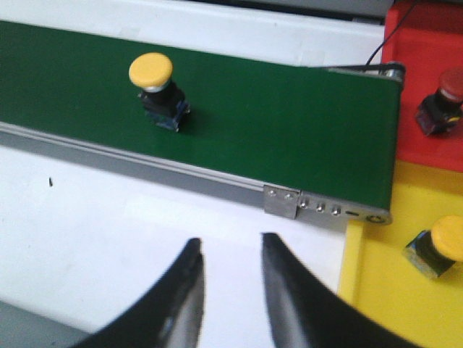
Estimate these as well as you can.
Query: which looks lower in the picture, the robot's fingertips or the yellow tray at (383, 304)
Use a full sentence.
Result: The yellow tray at (383, 304) is lower in the picture.
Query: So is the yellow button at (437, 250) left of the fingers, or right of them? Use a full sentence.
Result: Horizontally, the yellow button at (437, 250) is offset from the gripper to the right.
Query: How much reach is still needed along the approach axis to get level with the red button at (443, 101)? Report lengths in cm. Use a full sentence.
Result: The fingertips would draw even with the red button at (443, 101) after a forward move of 27.4 centimetres.
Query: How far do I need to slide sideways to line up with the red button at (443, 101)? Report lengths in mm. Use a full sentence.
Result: For the fingers to line up with the red button at (443, 101), the hand should shift 216 millimetres to the right.
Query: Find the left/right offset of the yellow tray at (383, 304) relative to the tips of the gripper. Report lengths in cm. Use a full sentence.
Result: The horizontal offset in the image from the tool tip to the yellow tray at (383, 304) is 13.9 centimetres to the right.
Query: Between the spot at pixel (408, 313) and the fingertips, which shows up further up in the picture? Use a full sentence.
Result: In the picture, the fingertips appear further up.
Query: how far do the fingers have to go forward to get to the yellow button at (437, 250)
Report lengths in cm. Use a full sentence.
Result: The approach-axis offset between the TCP and the yellow button at (437, 250) is 15.6 centimetres.
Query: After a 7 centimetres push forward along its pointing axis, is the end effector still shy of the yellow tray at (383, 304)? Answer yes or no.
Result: Yes
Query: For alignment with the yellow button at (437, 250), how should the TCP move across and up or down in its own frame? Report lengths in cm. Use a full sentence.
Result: Aligning the claw with the yellow button at (437, 250) in the gripper's own frame takes 16.7 centimetres to the right and 9.8 centimetres down.
